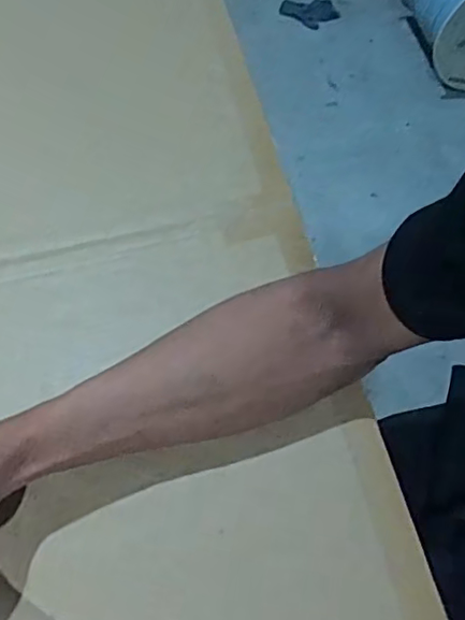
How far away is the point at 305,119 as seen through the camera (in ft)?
5.159

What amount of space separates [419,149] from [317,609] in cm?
130.3

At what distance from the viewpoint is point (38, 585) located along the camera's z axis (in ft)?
1.352

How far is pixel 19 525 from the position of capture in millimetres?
427

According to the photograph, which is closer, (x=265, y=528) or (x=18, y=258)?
(x=265, y=528)

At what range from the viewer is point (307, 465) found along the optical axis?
0.445 meters

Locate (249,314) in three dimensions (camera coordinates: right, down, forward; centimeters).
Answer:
(1.1, 0.2, 42.3)

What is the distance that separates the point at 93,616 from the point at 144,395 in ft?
0.452

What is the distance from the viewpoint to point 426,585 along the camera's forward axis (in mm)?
415

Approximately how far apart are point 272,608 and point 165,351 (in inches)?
6.88

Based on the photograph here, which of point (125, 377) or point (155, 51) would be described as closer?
point (125, 377)

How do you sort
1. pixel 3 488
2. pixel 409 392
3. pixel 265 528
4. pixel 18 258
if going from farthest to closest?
pixel 409 392 > pixel 18 258 > pixel 265 528 > pixel 3 488

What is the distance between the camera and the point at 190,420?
0.417 meters

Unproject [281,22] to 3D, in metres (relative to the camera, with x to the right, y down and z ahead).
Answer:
(0.140, -0.818, 1.756)

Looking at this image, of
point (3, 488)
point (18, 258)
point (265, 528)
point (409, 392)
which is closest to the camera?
point (3, 488)

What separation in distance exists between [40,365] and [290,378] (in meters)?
0.218

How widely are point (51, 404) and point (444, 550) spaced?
0.947 feet

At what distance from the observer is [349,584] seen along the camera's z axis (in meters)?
0.420

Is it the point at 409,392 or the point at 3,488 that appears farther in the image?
the point at 409,392

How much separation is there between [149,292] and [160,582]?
0.215m

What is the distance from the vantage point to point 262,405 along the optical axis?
42.7 cm

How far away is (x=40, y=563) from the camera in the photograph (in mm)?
417

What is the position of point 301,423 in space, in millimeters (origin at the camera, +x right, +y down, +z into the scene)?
(49, 80, 458)
